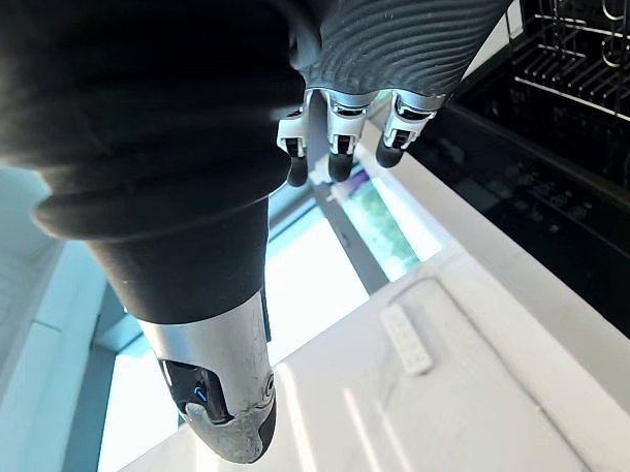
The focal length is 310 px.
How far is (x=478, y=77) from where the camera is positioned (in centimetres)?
58.6

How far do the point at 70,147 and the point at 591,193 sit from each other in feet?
1.636

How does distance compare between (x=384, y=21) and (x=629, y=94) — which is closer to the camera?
(x=384, y=21)

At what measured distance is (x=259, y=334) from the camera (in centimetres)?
7.4

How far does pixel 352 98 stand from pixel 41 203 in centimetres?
11.1

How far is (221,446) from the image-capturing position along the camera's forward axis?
7.7cm

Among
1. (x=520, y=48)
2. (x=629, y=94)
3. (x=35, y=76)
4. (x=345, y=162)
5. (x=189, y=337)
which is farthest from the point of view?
(x=520, y=48)

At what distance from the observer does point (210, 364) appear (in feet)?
0.218

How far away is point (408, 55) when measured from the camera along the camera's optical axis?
3.92 inches

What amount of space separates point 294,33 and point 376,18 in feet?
0.110

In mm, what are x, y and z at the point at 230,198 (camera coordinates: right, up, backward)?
(-15, 6, -54)

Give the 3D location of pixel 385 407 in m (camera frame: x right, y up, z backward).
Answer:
(0.182, -0.441, -0.783)

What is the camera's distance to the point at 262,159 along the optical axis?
0.191 feet

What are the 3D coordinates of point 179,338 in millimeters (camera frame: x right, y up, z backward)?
(-28, -21, -63)

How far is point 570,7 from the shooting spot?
1.583 ft

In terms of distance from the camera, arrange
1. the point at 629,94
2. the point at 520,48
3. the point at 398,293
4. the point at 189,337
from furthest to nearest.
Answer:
the point at 398,293 > the point at 520,48 > the point at 629,94 > the point at 189,337

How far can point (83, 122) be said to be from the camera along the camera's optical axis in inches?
1.73

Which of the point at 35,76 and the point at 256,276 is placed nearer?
the point at 35,76

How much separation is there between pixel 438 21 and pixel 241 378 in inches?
4.07

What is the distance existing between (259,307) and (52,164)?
1.81 inches

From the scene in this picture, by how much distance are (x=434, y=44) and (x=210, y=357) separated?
0.339 feet

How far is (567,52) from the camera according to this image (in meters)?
0.490
